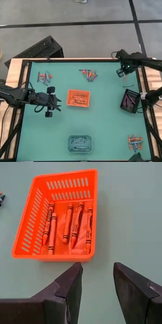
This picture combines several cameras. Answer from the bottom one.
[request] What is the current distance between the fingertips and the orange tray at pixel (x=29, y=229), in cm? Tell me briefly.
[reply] Something like 16.5 centimetres.
